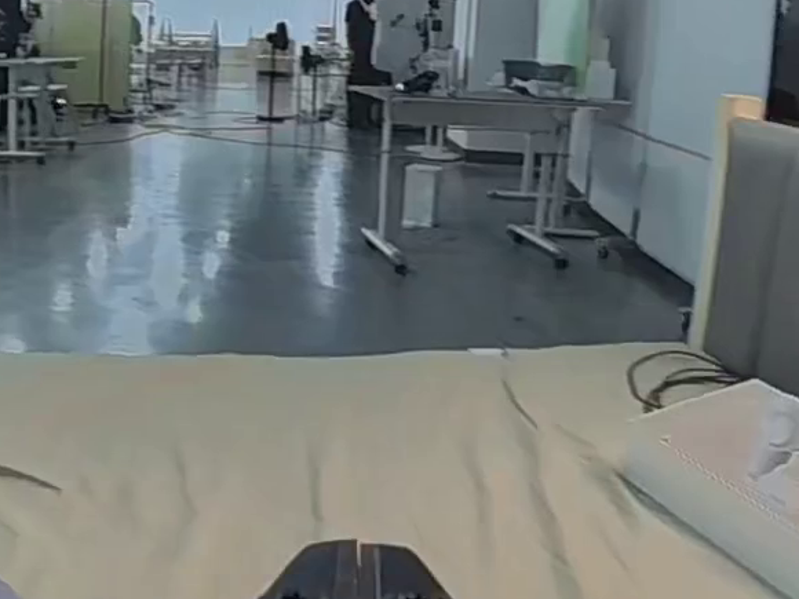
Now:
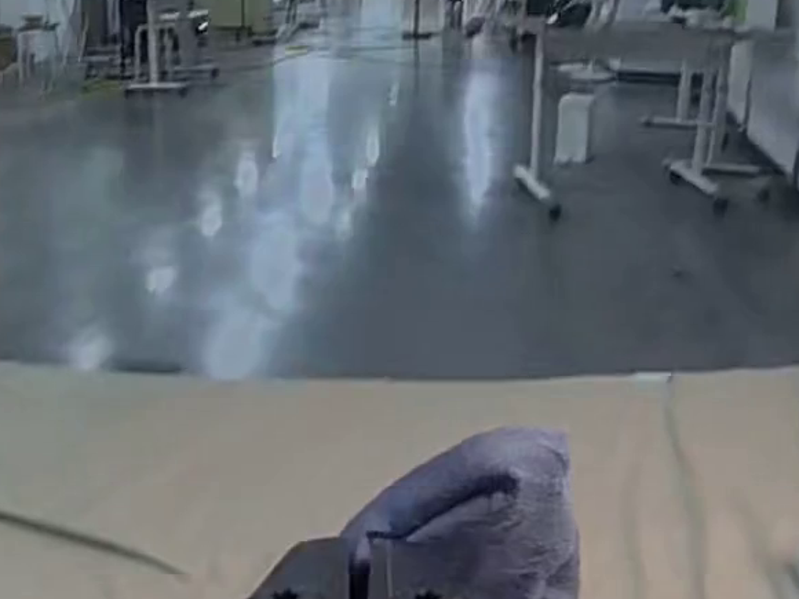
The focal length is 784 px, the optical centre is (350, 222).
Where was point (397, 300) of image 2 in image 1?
[248, 344]
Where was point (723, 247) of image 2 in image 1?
[564, 298]
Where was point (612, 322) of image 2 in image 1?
hidden
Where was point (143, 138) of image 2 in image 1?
out of view
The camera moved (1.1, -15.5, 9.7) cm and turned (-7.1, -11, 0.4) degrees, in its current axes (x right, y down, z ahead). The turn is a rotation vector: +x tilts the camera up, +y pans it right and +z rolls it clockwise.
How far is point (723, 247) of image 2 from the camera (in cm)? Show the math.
Same point in image 1: (564, 298)
Lens distortion: too large to triangulate
Depth ~ 269.7 cm
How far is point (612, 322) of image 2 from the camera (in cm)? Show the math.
Same point in image 1: hidden, so can't triangulate
Depth ~ 215.0 cm
